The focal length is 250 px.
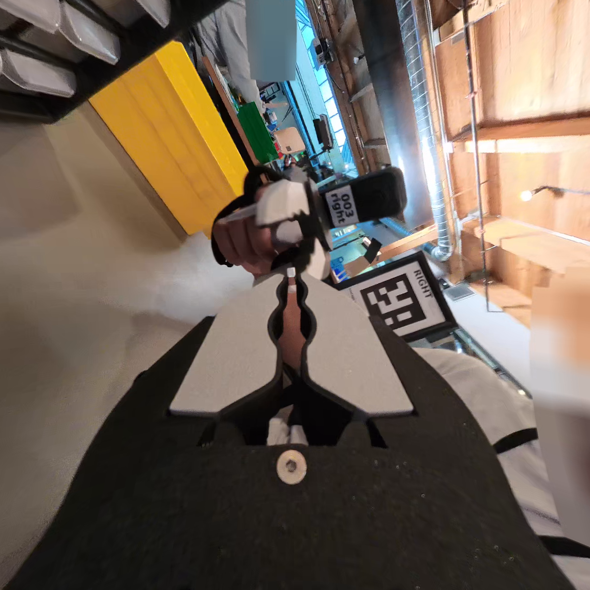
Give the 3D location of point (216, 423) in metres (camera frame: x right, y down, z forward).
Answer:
(-0.019, 0.032, 0.061)

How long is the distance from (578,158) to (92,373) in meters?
3.954

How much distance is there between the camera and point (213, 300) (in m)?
0.375

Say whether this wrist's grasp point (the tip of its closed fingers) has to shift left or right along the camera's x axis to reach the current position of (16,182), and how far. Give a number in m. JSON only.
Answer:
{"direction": "left", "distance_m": 0.200}

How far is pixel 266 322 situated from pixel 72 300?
177mm

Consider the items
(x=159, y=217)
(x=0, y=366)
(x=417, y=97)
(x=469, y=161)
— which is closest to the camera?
(x=0, y=366)

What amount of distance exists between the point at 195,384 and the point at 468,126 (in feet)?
15.812

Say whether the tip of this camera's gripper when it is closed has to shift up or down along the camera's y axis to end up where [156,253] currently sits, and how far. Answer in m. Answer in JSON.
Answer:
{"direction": "up", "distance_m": 0.040}

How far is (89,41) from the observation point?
0.516ft

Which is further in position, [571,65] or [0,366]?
[571,65]

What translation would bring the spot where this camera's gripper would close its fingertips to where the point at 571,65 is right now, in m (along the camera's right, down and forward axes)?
(2.425, -2.002, 2.030)

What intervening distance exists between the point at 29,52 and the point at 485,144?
13.201ft

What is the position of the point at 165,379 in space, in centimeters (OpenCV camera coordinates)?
(-3.7, 2.4, 7.1)

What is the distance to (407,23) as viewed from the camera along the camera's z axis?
2715 mm

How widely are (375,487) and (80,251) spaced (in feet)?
0.841

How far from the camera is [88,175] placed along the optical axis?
9.62 inches

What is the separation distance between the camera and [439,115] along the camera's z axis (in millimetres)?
3133

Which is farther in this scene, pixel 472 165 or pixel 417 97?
pixel 472 165

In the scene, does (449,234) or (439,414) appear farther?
(449,234)

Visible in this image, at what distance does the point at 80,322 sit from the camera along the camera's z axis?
18.0 cm

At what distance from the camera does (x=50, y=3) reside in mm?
130

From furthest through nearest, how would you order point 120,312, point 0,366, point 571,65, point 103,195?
point 571,65 > point 103,195 > point 120,312 > point 0,366

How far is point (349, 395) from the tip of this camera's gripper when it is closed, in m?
0.086

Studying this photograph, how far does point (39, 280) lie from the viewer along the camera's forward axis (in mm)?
166

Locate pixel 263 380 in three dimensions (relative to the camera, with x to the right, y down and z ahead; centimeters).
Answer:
(-0.9, 2.4, 7.1)

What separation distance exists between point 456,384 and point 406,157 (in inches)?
171.95

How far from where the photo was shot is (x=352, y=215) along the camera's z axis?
265mm
